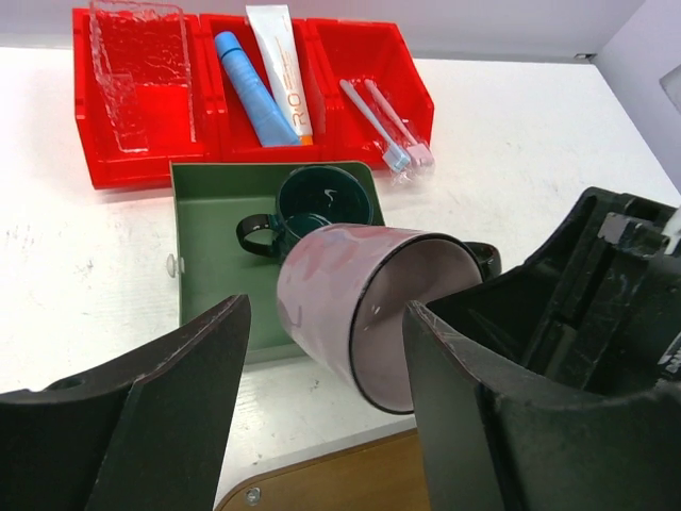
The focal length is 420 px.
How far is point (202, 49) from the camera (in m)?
0.429
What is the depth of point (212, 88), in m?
0.408
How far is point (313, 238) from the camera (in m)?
0.238
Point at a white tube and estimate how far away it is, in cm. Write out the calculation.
Location: (270, 20)
Edges: (268, 77), (299, 70)
Size in pixels = √((299 − 268)² + (77 − 70)²) = 32 px
Actual size ≈ 3.6 cm
Depth = focal length × actual size ÷ size in pixels = 420 × 3.6 ÷ 32 = 47.2 cm
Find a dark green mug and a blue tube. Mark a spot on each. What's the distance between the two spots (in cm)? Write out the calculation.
Dark green mug: pixel (317, 196), depth ≈ 41.9 cm
Blue tube: pixel (272, 128), depth ≈ 45.8 cm
Offset in the image plane ≈ 9.6 cm
Depth offset = 45.8 − 41.9 = 3.9 cm
Straight-line distance = √(offset in the image plane² + depth offset²) = √(9.6² + 3.9²) = 10.4 cm
